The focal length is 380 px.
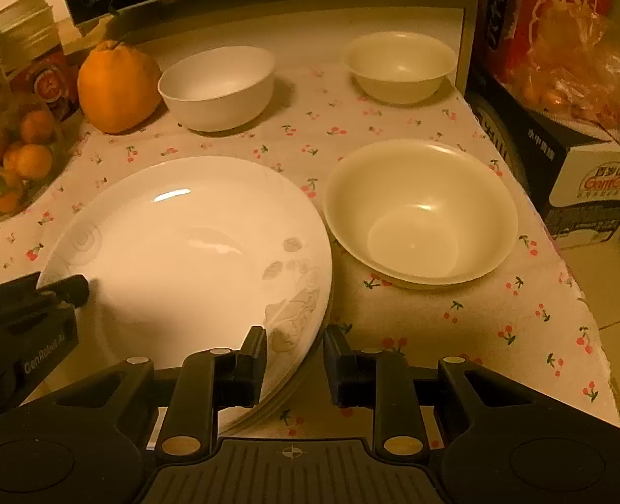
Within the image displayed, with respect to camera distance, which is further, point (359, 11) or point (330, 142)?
point (359, 11)

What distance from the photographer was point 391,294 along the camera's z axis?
216mm

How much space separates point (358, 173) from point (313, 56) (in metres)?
0.242

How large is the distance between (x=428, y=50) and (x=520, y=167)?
0.288 m

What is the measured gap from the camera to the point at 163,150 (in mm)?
316

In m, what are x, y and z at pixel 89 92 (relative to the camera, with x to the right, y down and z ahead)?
(-0.212, -0.153, 0.299)

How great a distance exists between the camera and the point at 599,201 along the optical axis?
0.480m

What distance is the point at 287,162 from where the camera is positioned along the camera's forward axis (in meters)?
0.292

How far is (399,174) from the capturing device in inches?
9.50

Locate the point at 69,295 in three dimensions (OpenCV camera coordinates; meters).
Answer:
(-0.133, 0.025, 0.180)

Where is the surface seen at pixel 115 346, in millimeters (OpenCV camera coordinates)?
(-100, 49, 174)

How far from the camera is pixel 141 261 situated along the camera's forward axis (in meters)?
0.220

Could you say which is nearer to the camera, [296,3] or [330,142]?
[330,142]

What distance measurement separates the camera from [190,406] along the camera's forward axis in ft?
0.225

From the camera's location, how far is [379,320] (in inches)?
8.18

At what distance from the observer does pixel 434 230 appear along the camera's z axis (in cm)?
24.0

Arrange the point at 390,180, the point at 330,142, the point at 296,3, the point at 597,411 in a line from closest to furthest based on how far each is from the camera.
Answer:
the point at 597,411 → the point at 390,180 → the point at 330,142 → the point at 296,3

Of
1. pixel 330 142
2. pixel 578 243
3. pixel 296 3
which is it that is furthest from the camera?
pixel 578 243

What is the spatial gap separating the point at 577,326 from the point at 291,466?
8.44 inches

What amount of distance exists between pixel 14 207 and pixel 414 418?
37.3 centimetres

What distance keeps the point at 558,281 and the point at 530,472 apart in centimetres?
20.2

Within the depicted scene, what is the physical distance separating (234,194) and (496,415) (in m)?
0.192
